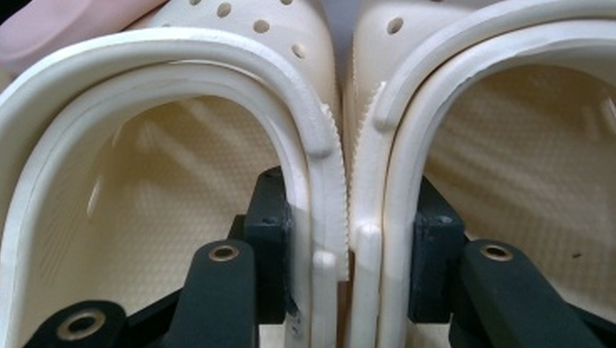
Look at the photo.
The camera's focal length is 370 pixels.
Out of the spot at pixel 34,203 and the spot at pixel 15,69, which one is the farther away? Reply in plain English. For the spot at pixel 34,203 versus the spot at pixel 15,69, the deeper object is the spot at pixel 15,69.
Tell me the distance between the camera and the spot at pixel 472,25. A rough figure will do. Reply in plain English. The spot at pixel 472,25 appears at a camera distance of 8 centimeters.
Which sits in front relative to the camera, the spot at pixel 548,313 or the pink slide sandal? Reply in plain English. Of the pink slide sandal and the spot at pixel 548,313, the one nearer the lens is the spot at pixel 548,313.
